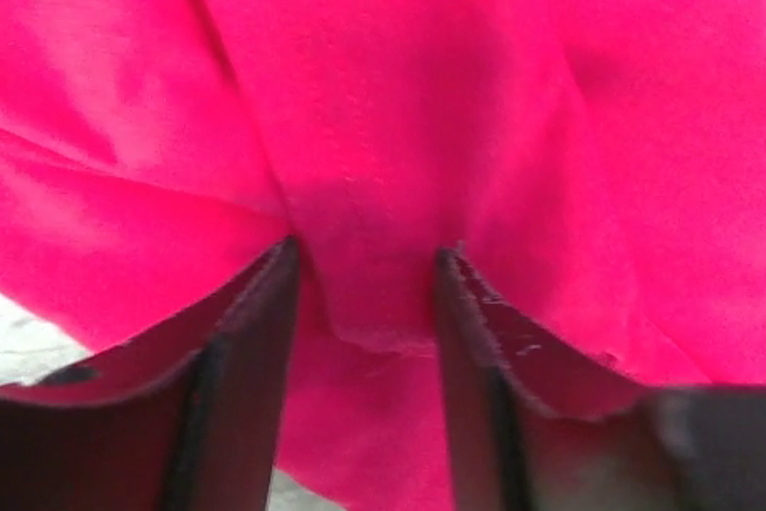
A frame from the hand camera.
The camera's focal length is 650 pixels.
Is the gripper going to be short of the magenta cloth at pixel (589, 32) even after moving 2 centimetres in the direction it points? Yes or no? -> yes
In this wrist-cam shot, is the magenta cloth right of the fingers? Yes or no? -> yes
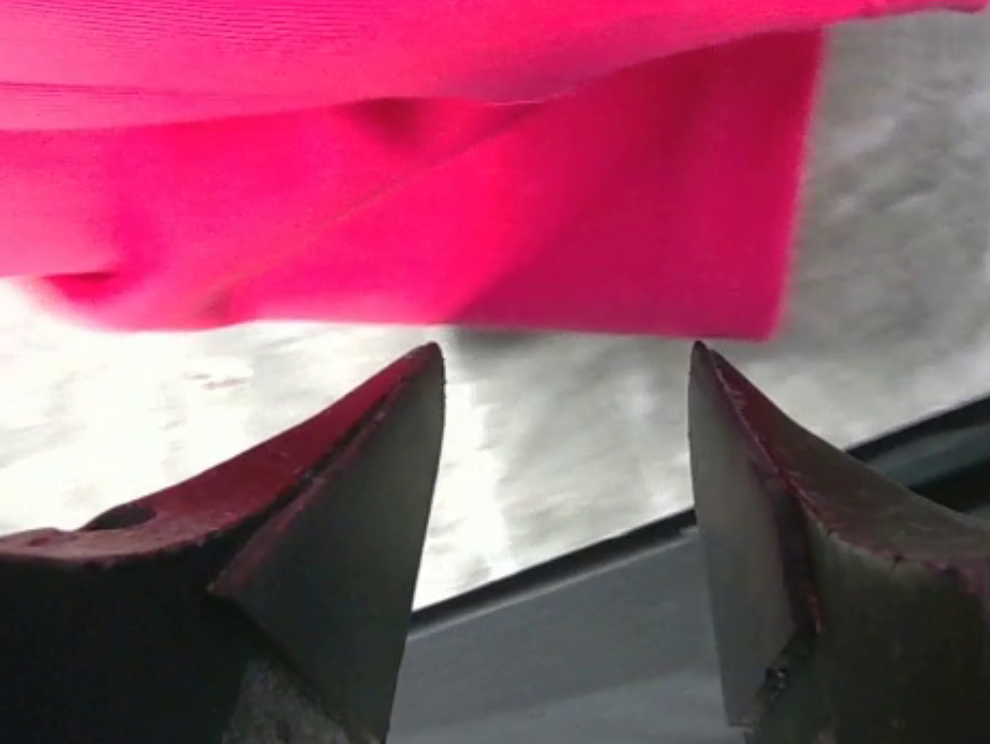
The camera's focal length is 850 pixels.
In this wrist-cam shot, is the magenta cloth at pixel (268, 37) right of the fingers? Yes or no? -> no
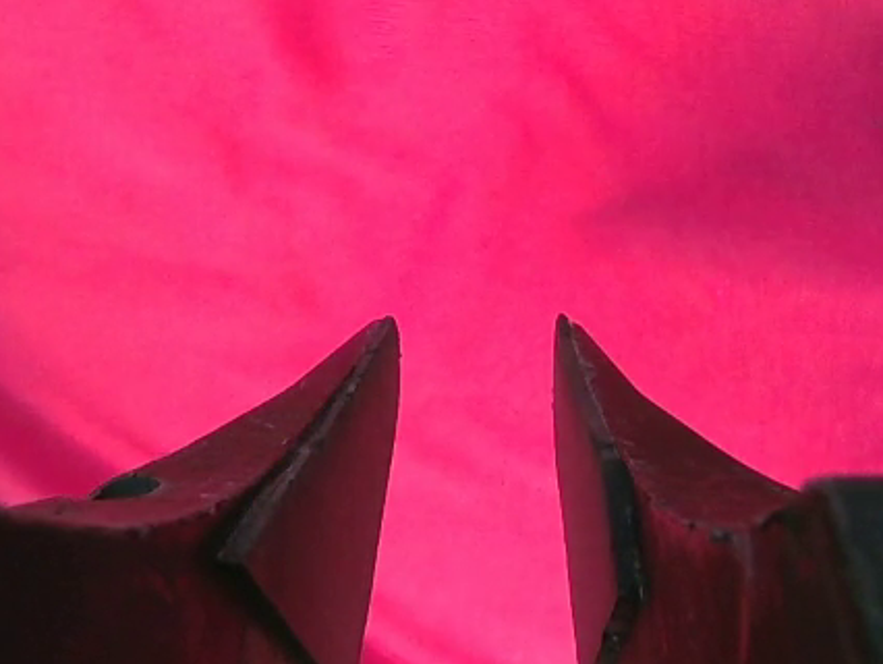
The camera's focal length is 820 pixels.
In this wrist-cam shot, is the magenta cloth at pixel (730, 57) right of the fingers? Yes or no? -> yes
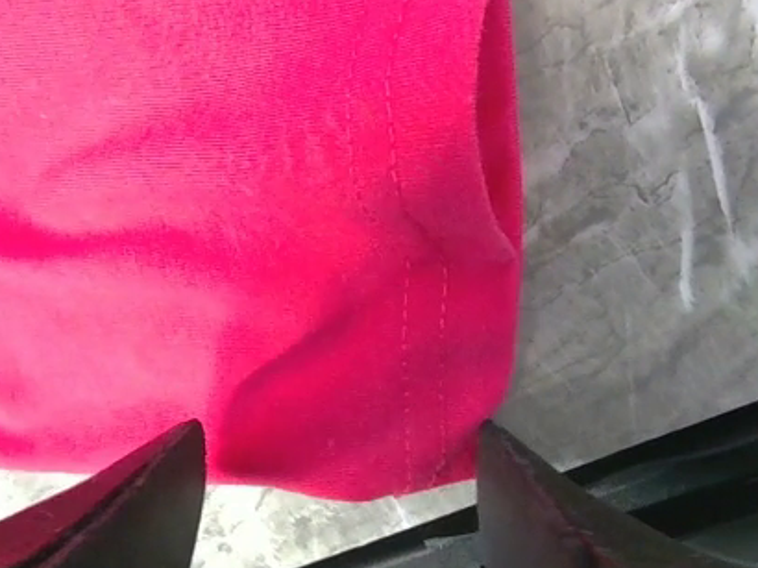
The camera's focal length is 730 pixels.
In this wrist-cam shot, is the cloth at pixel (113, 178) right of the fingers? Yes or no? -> no
